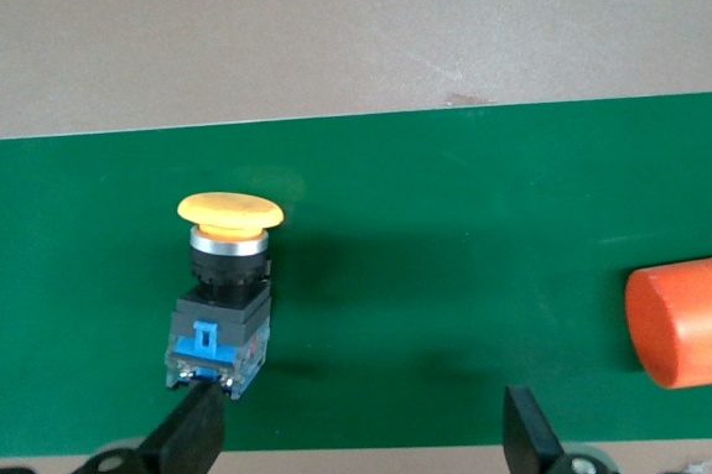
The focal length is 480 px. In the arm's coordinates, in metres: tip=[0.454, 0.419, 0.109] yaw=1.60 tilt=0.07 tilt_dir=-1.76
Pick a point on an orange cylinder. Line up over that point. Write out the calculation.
Orange cylinder: at (708, 319)
Spot straight below the gripper: (380, 348)
Error right in the image ≈ 0.122 m
Error up in the image ≈ 0.022 m
Image right, in the arm's axes = (cos(yaw), sin(yaw)) = (cos(1.60), sin(1.60)) = (-0.029, 1.000)
Image up, in the arm's axes = (-sin(yaw), cos(yaw)) = (-1.000, -0.029)
Move = error right × image right + error up × image up = 0.122 × (-0.029, 1.000) + 0.022 × (-1.000, -0.029) = (-0.026, 0.121) m
Target = tip + move = (0.454, 0.419) + (-0.026, 0.121) = (0.428, 0.540) m
Distance to move = √((-0.026)² + 0.121²) = 0.124 m
Lined up already (within 0.02 m)? 0.124 ≥ 0.02, so no
